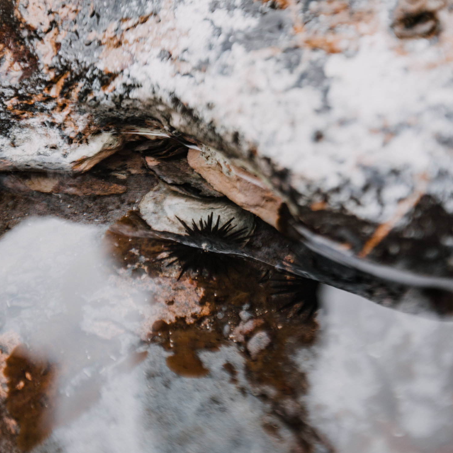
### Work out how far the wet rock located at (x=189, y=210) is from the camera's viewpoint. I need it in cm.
Looks like 37.5 cm.

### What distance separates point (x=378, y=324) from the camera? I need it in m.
That's 0.311 m.

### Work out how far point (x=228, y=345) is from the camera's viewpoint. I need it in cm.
33.5 cm, roughly.

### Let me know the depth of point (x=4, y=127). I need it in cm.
The depth is 36.1 cm.

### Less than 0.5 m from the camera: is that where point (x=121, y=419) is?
yep

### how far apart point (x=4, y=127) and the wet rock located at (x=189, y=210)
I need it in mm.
Straight line: 166 mm.

